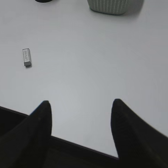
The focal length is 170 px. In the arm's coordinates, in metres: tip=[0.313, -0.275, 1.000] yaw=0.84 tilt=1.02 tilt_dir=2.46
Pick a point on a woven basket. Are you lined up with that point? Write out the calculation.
Woven basket: at (108, 5)
Spot straight below the gripper: (90, 162)
Offset right in the picture ≈ 0.069 m
Offset up in the picture ≈ 0.401 m
Picture right, in the arm's axes = (cos(yaw), sin(yaw)) = (cos(0.84), sin(0.84)) = (0.667, 0.745)
Picture up, in the arm's axes = (-sin(yaw), cos(yaw)) = (-0.745, 0.667)
Move = offset right * picture right + offset up * picture up = 0.069 * (0.667, 0.745) + 0.401 * (-0.745, 0.667) = (-0.253, 0.319) m
Target = tip + move = (0.313, -0.275) + (-0.253, 0.319) = (0.060, 0.044) m
Distance to move = sqrt((-0.253)^2 + 0.319^2) = 0.407 m
Lined up (within 0.02 m)? 0.407 >= 0.02, so no
